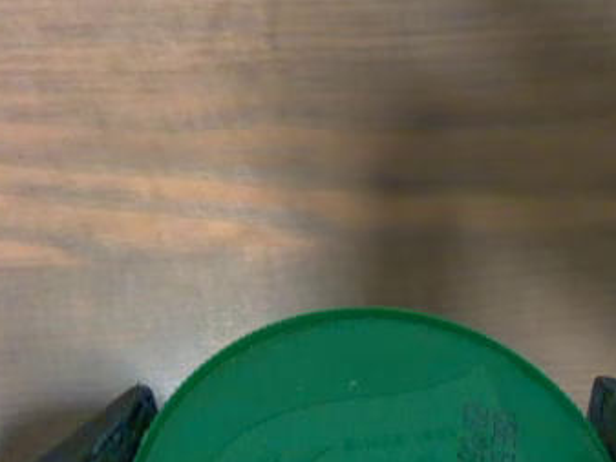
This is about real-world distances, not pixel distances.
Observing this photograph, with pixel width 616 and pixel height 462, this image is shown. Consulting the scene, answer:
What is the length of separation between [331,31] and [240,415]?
0.20m

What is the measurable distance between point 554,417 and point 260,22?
21.2 cm

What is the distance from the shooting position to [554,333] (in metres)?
0.22

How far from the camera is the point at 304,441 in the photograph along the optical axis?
0.219 feet

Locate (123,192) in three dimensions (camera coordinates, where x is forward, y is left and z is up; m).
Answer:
(0.239, 0.071, 0.015)

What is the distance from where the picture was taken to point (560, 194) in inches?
8.78

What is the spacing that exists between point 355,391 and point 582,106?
0.661 feet

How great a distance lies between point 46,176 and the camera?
0.798 feet

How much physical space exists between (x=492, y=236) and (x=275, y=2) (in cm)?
13.0

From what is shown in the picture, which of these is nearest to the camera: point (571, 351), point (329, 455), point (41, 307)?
point (329, 455)

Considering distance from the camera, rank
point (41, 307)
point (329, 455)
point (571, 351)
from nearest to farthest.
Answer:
point (329, 455) → point (571, 351) → point (41, 307)

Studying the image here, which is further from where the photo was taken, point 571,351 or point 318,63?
point 318,63

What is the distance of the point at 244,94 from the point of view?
0.24 metres

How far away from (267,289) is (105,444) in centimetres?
15.5

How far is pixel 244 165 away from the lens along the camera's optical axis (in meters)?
0.24

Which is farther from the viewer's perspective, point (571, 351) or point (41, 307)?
point (41, 307)

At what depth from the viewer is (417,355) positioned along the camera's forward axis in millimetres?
71

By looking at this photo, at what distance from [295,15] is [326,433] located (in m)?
0.21

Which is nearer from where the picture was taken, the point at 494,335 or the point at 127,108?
the point at 494,335

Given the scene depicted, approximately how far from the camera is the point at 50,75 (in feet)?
0.82

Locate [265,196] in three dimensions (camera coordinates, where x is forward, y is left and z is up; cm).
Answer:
(23.4, 1.6, 1.4)

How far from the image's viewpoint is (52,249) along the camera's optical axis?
0.784 ft

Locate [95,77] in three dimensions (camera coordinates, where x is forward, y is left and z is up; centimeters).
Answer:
(24.7, 8.5, 6.2)
